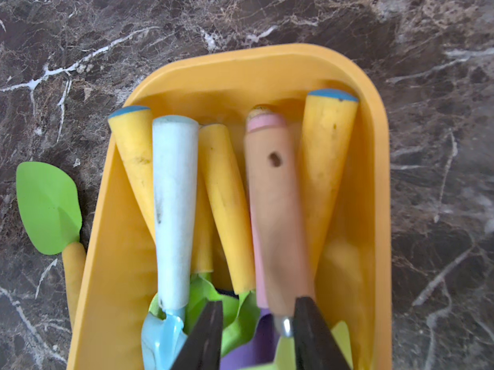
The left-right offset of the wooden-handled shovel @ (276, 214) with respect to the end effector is 1.1 cm to the right.
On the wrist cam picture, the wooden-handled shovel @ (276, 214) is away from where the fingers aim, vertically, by 1.0 cm up.
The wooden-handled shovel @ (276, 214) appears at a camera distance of 13.0 cm.
